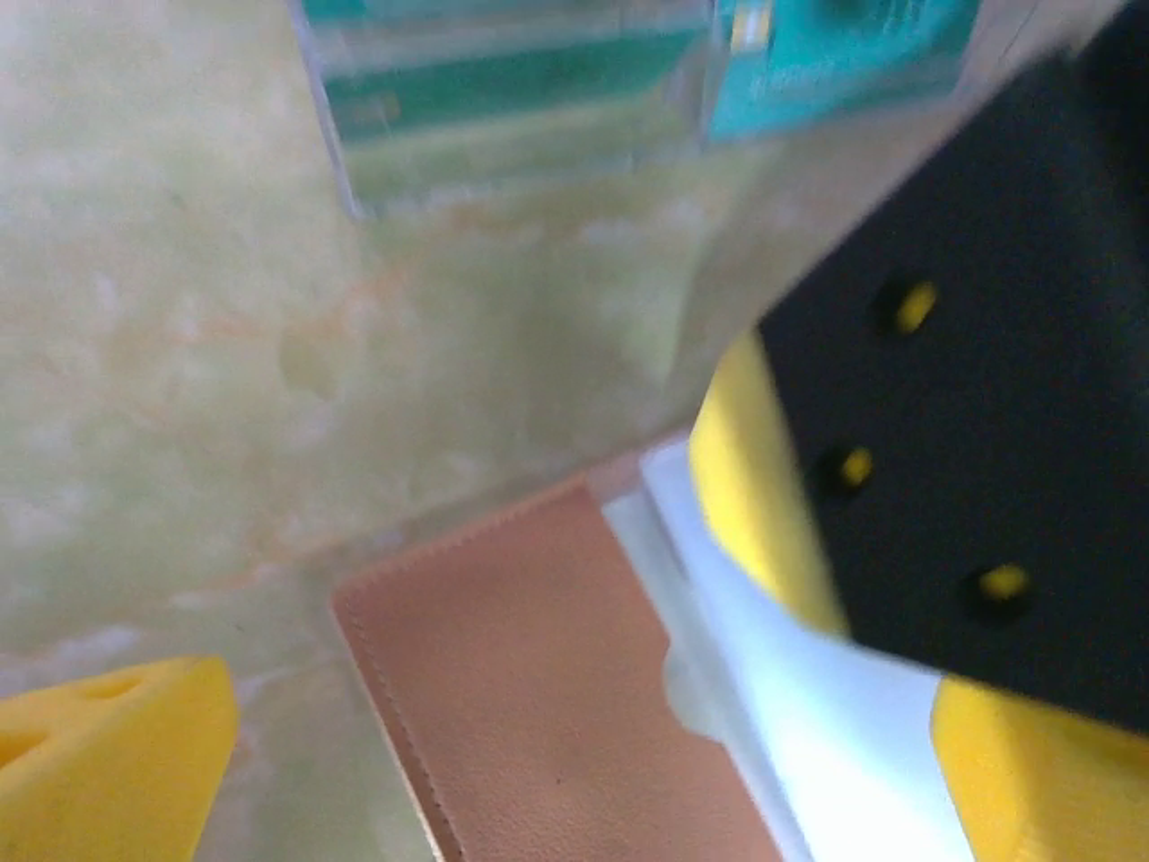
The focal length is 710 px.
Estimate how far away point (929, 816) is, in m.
0.15
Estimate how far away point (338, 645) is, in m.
0.15
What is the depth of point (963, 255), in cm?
6.1
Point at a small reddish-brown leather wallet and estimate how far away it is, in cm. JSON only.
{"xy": [508, 642], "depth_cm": 15.0}
